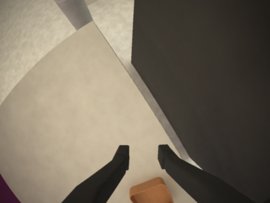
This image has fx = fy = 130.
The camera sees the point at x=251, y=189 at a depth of 23 cm.
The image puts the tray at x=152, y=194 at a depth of 30 cm.
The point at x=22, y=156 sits 28 cm from the camera.
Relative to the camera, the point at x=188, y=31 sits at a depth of 22 cm.
